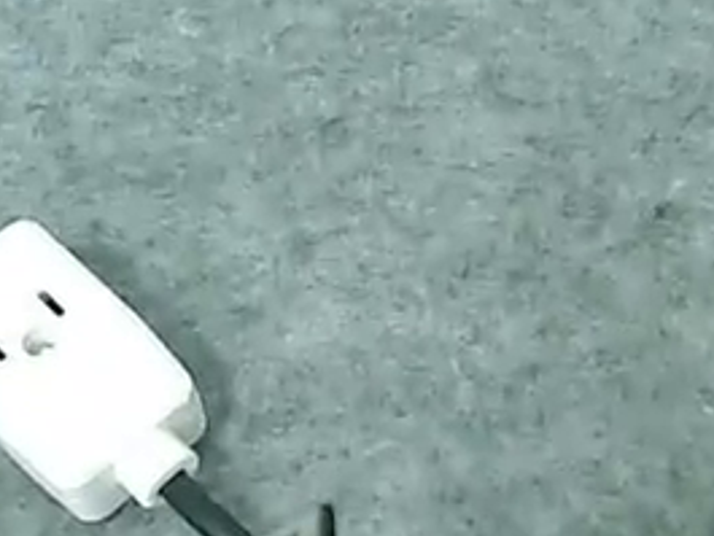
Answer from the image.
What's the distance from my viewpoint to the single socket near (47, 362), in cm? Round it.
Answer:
20 centimetres
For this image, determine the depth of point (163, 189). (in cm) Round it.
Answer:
25 centimetres
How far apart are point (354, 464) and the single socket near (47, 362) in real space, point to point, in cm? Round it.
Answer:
5 centimetres
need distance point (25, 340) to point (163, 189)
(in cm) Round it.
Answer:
5 centimetres
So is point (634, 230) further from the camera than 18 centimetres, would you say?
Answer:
Yes
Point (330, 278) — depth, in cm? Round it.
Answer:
23 centimetres
